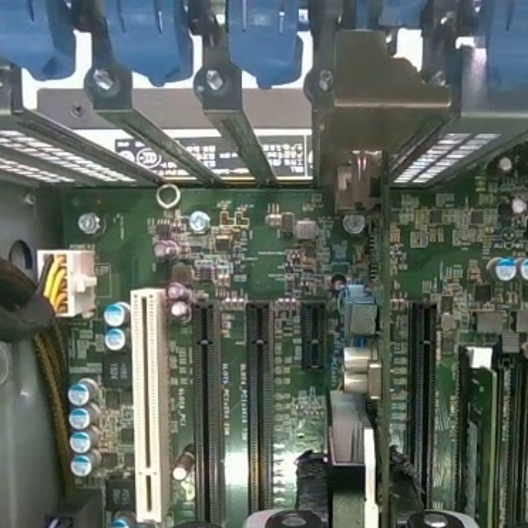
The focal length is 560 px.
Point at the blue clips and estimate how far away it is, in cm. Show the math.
Location: (265, 23)
Edges: (228, 34), (297, 29)
Size in the image = √((297 − 228)² + (34 − 29)²) = 69 px
Real size ≈ 1.1 cm
Depth = focal length × real size ÷ size in the image = 560 × 1.1 ÷ 69 = 8.9 cm
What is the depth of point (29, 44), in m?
0.090
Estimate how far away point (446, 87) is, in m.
0.103
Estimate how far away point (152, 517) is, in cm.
20.5
